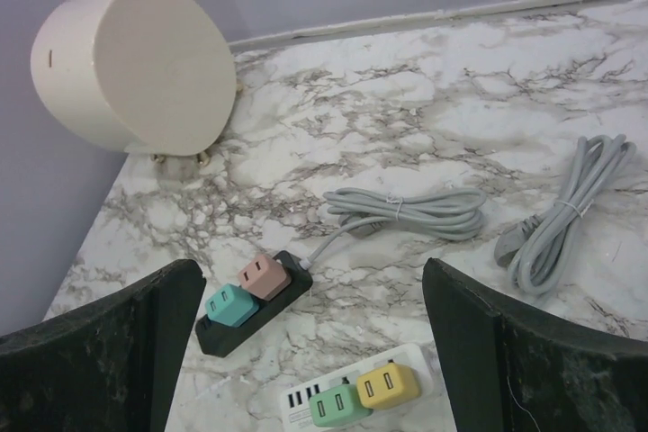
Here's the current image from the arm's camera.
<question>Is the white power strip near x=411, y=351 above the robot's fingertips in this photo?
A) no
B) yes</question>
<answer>A</answer>
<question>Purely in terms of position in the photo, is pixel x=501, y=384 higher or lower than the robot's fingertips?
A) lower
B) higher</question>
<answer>A</answer>
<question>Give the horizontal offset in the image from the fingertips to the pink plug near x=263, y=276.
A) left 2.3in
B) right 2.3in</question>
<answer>A</answer>
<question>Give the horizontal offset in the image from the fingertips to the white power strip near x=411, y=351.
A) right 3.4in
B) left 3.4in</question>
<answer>A</answer>
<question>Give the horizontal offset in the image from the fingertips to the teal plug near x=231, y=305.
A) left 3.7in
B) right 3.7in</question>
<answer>A</answer>
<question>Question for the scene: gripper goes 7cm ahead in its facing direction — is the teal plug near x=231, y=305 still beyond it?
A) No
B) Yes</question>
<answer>B</answer>
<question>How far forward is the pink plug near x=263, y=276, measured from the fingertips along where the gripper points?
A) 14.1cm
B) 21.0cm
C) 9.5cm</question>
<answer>A</answer>
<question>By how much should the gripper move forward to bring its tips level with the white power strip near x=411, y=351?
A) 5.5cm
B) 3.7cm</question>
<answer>A</answer>
